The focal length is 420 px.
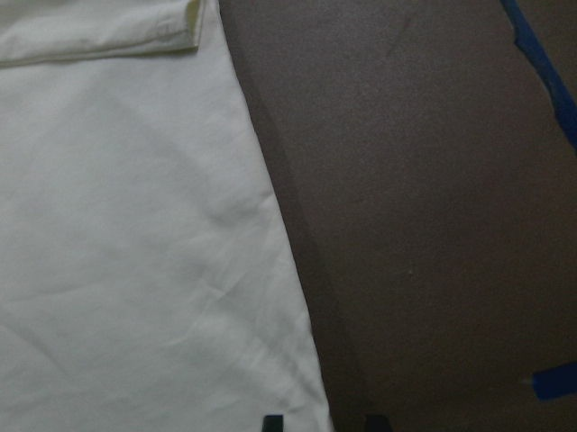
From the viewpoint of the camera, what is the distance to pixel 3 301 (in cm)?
21.3

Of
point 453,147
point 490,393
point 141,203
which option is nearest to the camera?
point 490,393

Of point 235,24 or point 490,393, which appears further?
point 235,24

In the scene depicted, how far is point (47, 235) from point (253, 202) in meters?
0.11

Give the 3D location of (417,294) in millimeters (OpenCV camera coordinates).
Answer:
(54, 34, 175)

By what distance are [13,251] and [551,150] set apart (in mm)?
266

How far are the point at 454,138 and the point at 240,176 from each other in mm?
101

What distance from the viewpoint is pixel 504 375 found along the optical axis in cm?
16.1

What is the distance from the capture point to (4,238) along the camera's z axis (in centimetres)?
22.3

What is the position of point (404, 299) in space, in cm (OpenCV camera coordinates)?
(4.8, 3.6, 17.6)

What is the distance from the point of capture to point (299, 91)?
21.1 centimetres

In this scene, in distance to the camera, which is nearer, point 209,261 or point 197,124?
point 209,261

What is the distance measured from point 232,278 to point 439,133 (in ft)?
0.38

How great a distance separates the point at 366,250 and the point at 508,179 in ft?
0.22

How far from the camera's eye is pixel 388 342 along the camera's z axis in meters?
0.17

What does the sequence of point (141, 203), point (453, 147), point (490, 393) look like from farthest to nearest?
point (141, 203)
point (453, 147)
point (490, 393)

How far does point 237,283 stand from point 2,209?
14.4cm

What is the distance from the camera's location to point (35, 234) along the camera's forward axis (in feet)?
0.72

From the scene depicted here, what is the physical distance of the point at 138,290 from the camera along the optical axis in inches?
7.85

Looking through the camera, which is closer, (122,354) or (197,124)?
(122,354)

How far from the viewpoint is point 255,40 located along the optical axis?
0.23 meters

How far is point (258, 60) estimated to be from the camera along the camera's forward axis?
0.724 ft

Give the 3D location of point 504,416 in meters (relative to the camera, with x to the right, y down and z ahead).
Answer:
(0.082, 0.077, 0.158)
